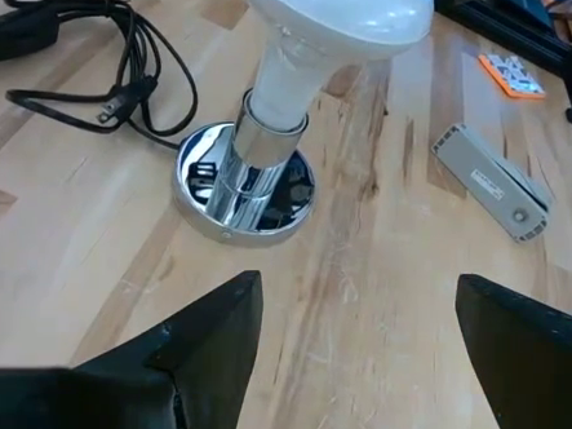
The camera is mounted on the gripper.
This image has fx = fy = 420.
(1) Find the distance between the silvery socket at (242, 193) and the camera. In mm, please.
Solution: Roughly 273 millimeters from the viewpoint.
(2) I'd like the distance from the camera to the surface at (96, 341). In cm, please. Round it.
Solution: 21 centimeters or so.
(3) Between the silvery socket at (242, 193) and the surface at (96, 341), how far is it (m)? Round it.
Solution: Just about 0.12 meters.
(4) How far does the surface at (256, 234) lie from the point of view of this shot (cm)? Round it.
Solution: It's 27 centimeters away.
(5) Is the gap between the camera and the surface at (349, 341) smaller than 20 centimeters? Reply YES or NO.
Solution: NO.
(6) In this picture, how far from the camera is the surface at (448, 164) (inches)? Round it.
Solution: Somewhere near 15 inches.
